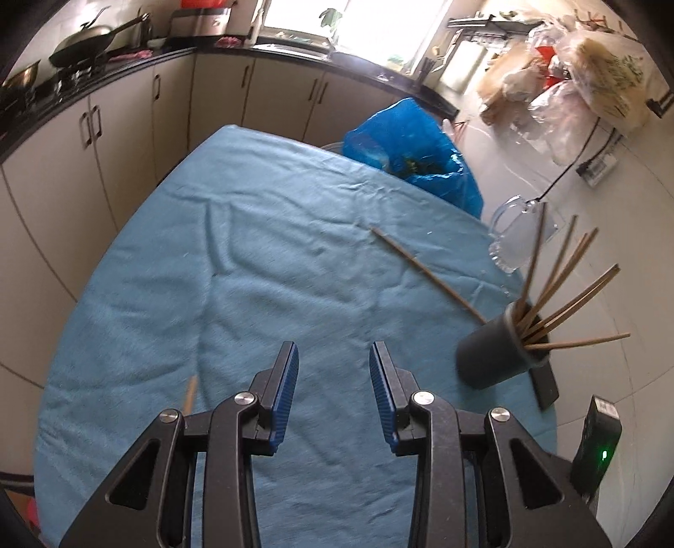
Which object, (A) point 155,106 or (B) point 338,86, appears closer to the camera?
(A) point 155,106

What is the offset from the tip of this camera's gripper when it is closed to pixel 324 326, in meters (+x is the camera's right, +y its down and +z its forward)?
(-0.009, 0.009, 0.125)

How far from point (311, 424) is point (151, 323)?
6.69 inches

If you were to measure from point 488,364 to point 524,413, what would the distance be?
161 mm

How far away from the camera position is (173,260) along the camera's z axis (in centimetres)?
23.3

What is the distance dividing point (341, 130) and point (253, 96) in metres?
0.523

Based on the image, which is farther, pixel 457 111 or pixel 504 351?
pixel 457 111

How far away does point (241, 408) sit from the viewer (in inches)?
2.92

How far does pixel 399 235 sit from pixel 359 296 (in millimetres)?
146

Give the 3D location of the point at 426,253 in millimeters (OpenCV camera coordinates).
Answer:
(142, -44, 382)

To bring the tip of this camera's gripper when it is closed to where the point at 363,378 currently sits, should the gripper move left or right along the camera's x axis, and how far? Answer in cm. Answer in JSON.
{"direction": "right", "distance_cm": 2.8}

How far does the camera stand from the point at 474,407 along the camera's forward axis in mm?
257

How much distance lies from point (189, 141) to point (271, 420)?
1.759m

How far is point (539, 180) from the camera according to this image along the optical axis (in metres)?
0.549

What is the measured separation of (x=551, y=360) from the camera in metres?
0.431

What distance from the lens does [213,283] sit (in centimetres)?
23.7

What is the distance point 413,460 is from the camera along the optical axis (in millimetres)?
201

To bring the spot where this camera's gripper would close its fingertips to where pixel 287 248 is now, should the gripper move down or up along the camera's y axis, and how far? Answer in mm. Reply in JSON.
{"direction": "up", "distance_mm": 74}

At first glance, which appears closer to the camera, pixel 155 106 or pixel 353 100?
pixel 155 106

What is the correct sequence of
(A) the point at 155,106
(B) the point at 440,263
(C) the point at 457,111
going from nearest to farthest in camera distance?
1. (B) the point at 440,263
2. (A) the point at 155,106
3. (C) the point at 457,111

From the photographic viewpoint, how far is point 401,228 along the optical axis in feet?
1.298

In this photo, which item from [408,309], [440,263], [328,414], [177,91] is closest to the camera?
[328,414]

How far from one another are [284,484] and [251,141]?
49.5 centimetres

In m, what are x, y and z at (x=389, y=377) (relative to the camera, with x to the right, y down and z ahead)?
(0.019, 0.034, 0.085)

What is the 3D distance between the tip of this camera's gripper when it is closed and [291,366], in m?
0.029

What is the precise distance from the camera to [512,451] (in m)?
0.048

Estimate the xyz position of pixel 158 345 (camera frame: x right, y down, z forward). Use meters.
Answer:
(-0.155, 0.055, 0.184)
